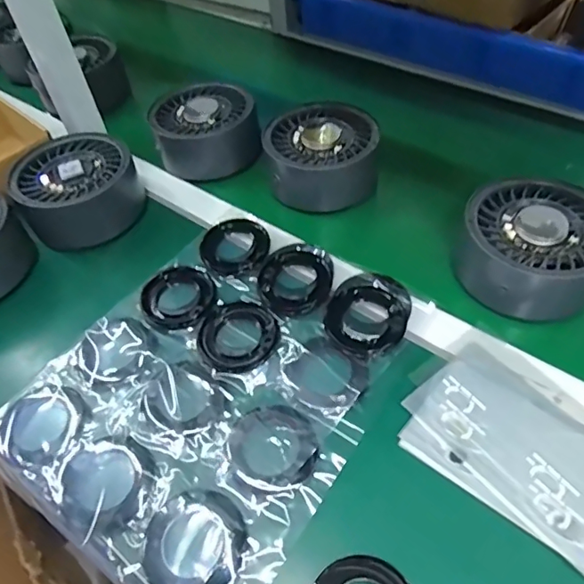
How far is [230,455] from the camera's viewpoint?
42.0cm

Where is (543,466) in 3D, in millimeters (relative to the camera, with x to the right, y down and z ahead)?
(196, 136, 391)

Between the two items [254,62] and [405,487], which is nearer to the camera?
[405,487]

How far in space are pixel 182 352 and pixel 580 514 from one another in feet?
1.161

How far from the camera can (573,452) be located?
1.303 ft

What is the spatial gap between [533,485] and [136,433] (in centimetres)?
32.2

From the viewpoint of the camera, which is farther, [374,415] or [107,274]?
[107,274]

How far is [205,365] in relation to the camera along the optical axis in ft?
1.536

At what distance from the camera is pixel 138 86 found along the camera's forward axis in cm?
82.7

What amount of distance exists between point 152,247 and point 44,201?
139 millimetres

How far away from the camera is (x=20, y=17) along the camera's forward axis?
57.1cm

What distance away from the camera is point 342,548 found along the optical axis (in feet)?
1.231

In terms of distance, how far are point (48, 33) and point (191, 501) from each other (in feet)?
1.818

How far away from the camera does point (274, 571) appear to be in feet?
1.199

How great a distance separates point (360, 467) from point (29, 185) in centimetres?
47.8

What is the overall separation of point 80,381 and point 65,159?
29.2 cm

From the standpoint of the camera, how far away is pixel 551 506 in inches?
14.67

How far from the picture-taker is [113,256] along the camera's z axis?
0.622 meters

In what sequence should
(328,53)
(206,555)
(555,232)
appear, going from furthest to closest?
1. (328,53)
2. (555,232)
3. (206,555)

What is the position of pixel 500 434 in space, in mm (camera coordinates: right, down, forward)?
(170, 117, 409)

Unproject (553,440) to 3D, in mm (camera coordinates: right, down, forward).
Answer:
(211, 120, 404)

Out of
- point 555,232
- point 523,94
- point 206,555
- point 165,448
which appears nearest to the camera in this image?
point 206,555

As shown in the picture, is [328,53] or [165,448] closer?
[165,448]
